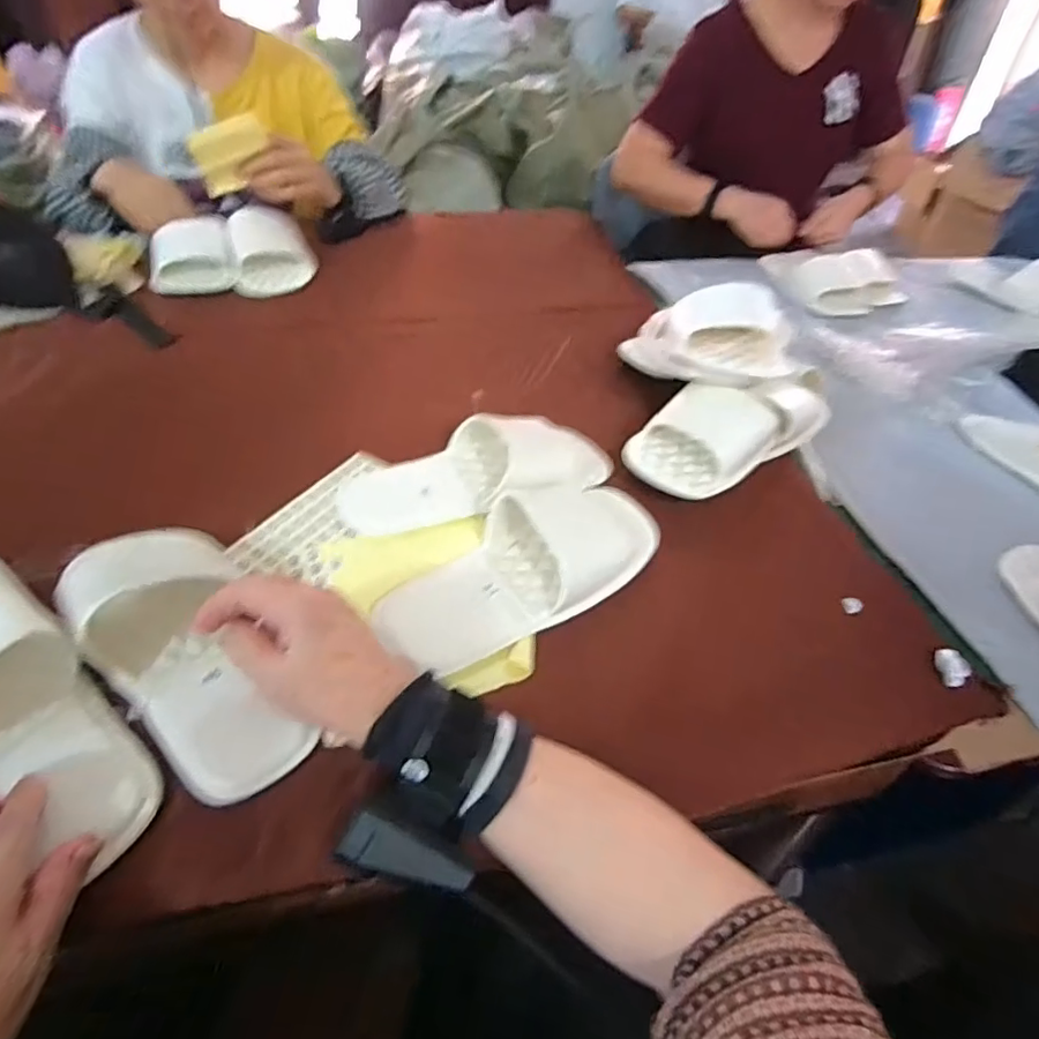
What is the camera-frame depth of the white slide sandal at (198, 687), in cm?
41.0
